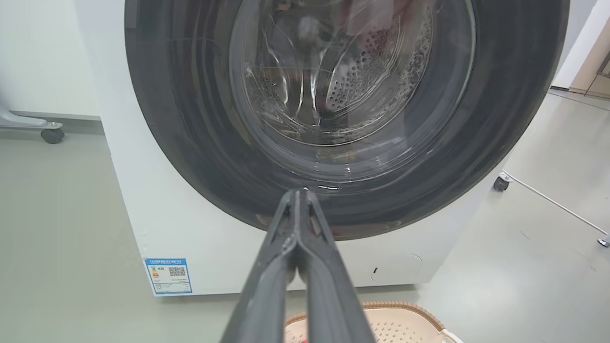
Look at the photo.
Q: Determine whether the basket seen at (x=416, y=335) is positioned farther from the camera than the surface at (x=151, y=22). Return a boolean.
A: true
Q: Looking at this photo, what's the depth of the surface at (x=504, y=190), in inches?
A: 47.7 in
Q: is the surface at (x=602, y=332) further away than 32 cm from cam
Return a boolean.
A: true
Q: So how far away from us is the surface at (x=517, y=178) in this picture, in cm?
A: 133.9 cm
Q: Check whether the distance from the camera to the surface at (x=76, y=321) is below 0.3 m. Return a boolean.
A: false
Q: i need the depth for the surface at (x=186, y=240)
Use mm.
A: 471 mm
